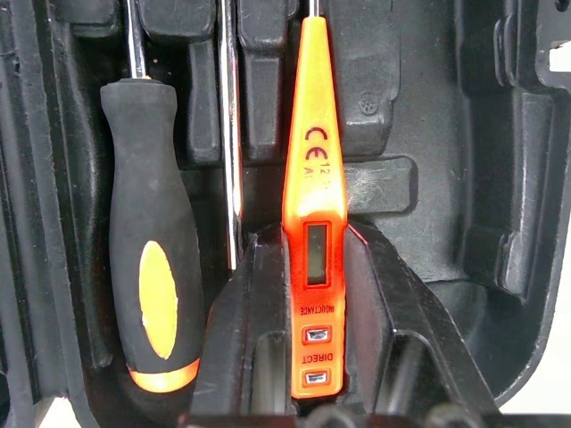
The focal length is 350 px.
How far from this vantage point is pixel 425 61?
112 mm

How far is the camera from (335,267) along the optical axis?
94 mm

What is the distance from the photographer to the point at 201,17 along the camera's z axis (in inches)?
3.41

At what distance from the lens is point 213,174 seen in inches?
3.95

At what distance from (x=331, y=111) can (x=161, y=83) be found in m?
0.043

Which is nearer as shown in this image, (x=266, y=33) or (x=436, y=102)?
(x=266, y=33)

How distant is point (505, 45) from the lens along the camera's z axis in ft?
0.327

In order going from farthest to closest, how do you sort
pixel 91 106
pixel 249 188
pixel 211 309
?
pixel 249 188
pixel 91 106
pixel 211 309

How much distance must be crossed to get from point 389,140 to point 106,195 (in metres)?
0.086

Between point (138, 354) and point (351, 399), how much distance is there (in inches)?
2.51

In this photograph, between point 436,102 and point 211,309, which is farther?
point 436,102

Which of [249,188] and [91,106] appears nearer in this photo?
[91,106]

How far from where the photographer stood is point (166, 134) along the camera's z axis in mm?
89

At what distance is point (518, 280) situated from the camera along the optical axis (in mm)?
109

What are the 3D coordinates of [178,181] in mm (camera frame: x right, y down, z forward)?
(-27, -9, 91)

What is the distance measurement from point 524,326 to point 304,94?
3.93 inches

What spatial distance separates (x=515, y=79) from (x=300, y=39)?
63 mm

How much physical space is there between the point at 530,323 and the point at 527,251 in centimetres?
2.3

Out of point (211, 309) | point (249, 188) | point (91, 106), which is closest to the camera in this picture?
point (211, 309)

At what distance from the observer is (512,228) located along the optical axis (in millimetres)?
107

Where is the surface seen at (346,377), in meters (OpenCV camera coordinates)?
(0.019, 0.048, 0.105)

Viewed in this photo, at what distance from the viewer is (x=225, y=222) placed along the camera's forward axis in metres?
0.100

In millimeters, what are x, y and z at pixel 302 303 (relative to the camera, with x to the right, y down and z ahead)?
(5, 24, 95)
